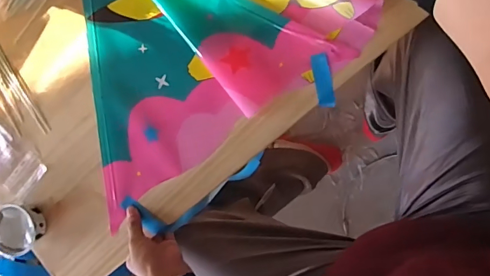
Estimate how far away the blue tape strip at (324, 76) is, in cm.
60.2
